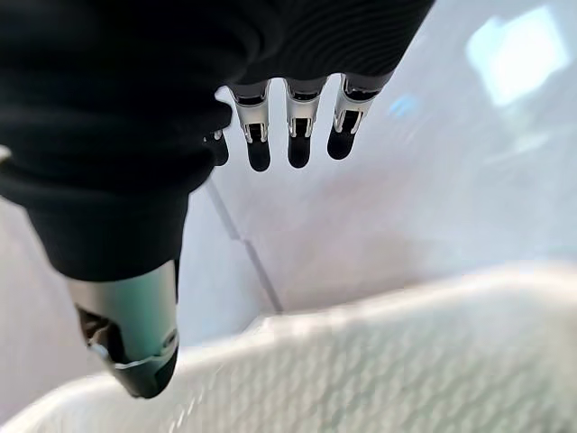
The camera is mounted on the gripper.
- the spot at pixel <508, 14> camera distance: 12.8 in
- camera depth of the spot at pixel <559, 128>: 13.0 in
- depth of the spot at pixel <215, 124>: 2.5 in
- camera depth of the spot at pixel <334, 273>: 20.1 in
